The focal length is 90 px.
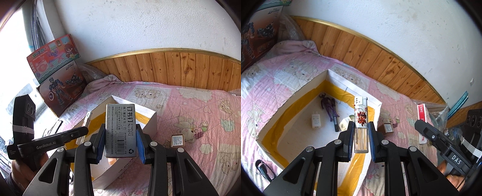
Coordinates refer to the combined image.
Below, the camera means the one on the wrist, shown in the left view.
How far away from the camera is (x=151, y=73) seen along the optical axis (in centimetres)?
55.2

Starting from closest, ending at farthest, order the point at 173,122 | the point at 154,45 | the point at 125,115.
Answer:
the point at 125,115 → the point at 173,122 → the point at 154,45

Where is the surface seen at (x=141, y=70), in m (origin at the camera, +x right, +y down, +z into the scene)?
(0.139, -0.212, 0.577)

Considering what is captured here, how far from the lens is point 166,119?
0.36 metres

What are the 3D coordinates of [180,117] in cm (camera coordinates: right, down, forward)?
(25.9, 6.4, 33.5)

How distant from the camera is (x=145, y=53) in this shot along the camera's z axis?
1.576 ft

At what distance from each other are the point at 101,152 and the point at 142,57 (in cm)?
55.9

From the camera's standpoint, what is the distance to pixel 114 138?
0.335 ft

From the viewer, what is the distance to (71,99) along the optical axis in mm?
771

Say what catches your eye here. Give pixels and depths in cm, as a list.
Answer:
- grey staple box (120,129): 10.7 cm

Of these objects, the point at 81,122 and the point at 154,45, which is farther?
the point at 154,45

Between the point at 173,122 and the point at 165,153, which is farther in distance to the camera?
the point at 173,122

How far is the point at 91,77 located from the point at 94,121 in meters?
0.52

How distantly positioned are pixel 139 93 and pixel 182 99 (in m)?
0.26

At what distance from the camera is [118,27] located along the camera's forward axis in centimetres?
43.6

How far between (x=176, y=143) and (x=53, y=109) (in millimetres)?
834

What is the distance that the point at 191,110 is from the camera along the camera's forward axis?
33.3cm

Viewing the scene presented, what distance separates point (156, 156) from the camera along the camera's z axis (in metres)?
0.06
